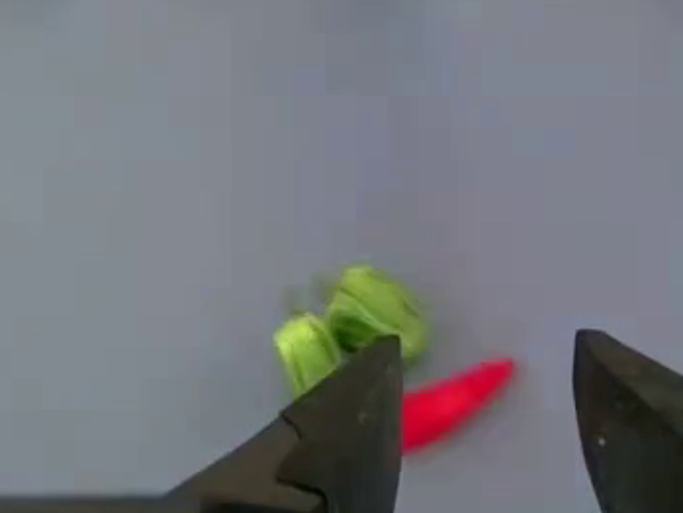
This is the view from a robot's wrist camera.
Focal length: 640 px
3D distance between point (51, 484) and point (222, 204): 5 inches
farther item, point (222, 204) vs point (237, 4): point (237, 4)
deeper object, point (51, 484) vs point (210, 224): point (210, 224)
point (104, 194) distance from viewpoint: 11 inches
